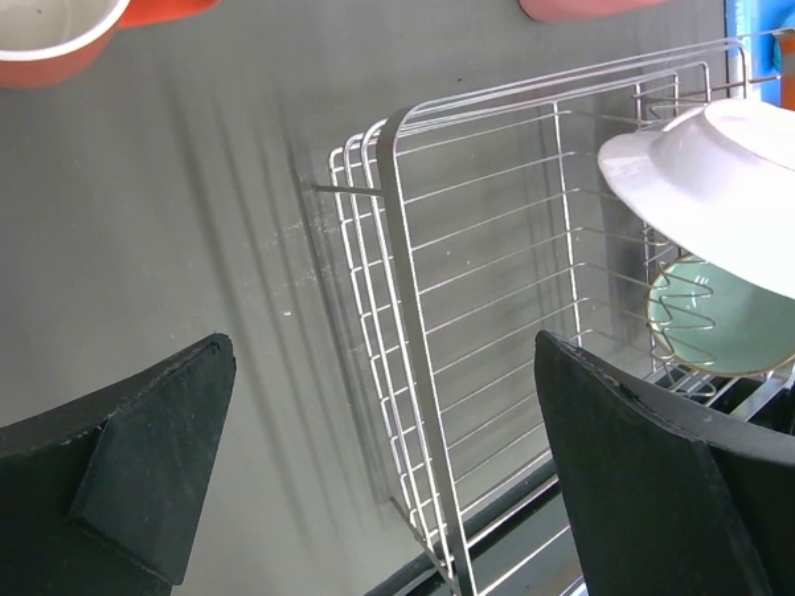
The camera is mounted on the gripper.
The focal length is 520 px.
Counting pixel columns from the left edge, does the racked mint-green bowl at pixel column 729, row 325 come after the middle column?
Yes.

Annotating this image, I draw a line starting at the cream-and-orange mug at pixel column 28, row 13 and ending at the gripper. Does it head right or left?
Right.

